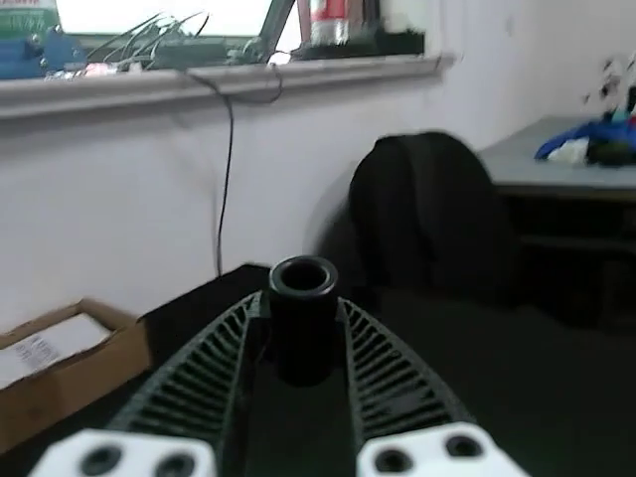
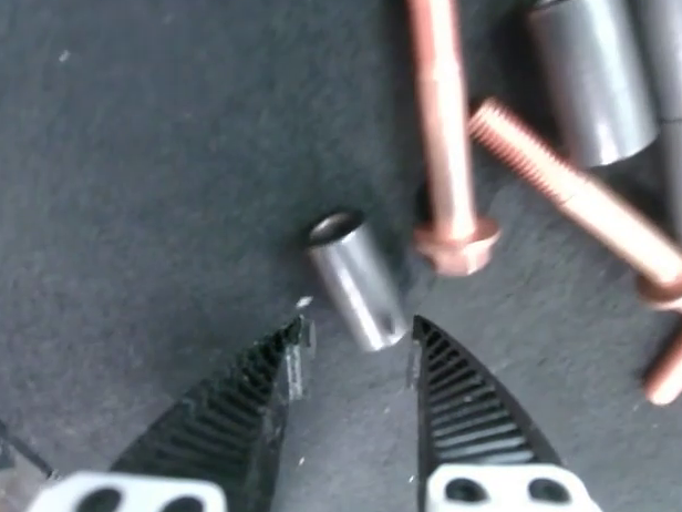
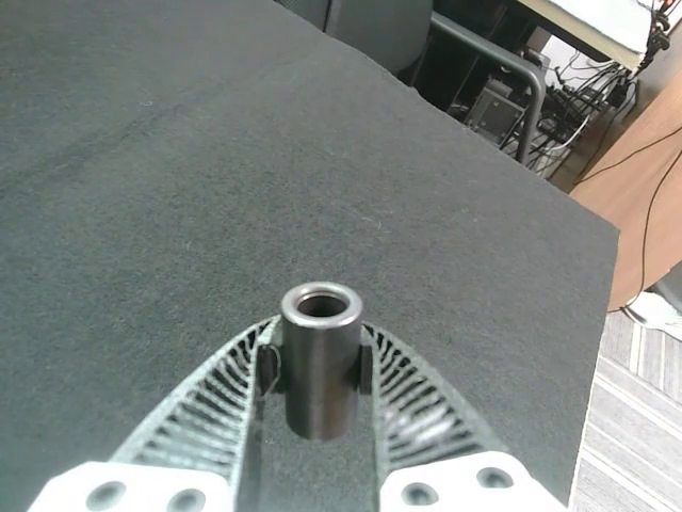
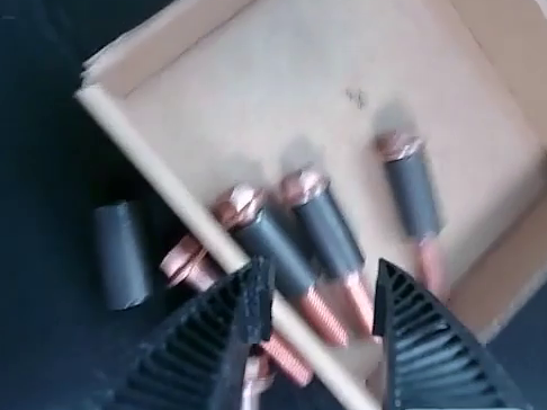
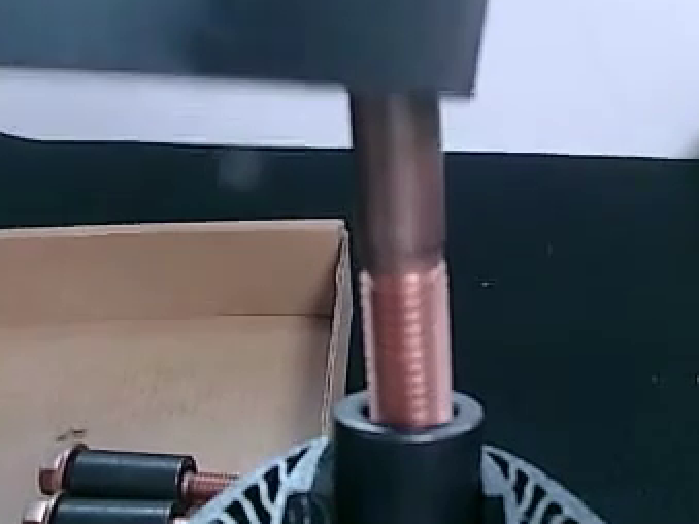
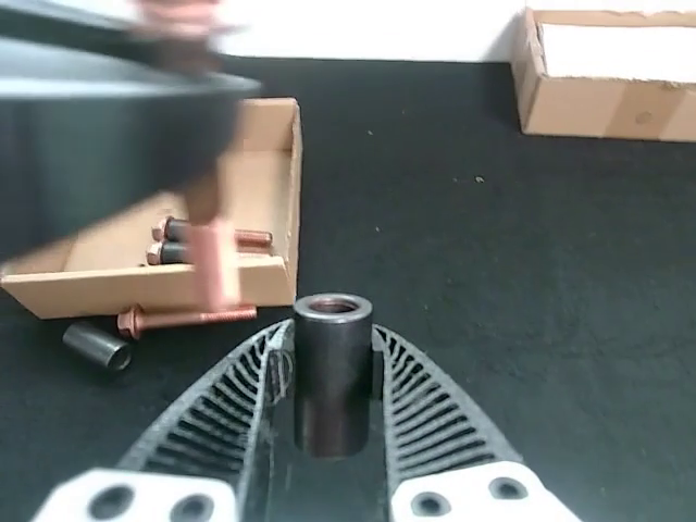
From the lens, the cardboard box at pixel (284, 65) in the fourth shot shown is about 20.9 cm away.
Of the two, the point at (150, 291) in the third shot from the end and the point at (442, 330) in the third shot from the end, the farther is the point at (150, 291) in the third shot from the end.
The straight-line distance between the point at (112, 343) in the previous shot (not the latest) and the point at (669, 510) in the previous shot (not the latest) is 22.3 cm.
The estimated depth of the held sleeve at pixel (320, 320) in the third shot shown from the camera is 11.5 cm.
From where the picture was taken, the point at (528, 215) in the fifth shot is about 43.1 cm away.
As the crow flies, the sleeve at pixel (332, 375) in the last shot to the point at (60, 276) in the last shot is 21.4 cm.
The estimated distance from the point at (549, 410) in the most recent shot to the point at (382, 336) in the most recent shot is 15.8 cm.
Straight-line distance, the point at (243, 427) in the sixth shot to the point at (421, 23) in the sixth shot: 43.5 cm.
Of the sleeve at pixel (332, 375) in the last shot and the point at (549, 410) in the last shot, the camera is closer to the sleeve at pixel (332, 375) in the last shot.
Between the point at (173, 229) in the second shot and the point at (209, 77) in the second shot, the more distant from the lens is the point at (173, 229) in the second shot.
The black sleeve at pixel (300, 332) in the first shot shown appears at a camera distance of 12.1 cm.
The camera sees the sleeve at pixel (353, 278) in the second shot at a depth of 13.0 cm.
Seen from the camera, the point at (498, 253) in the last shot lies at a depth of 31.7 cm.
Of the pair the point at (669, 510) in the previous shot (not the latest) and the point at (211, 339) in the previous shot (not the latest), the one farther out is the point at (211, 339) in the previous shot (not the latest).
